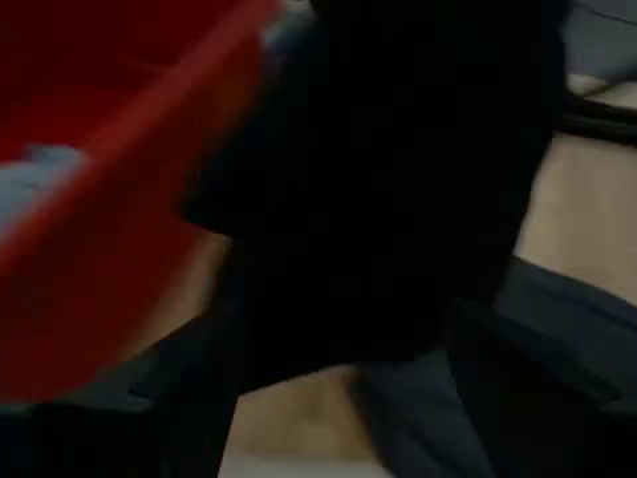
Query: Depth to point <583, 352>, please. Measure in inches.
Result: 18.0
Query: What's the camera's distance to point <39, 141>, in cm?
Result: 60.2
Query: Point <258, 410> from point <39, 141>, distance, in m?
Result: 0.492
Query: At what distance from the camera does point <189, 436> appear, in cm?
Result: 6.7
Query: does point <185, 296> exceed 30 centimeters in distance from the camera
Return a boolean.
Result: True
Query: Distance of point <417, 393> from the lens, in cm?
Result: 39.7
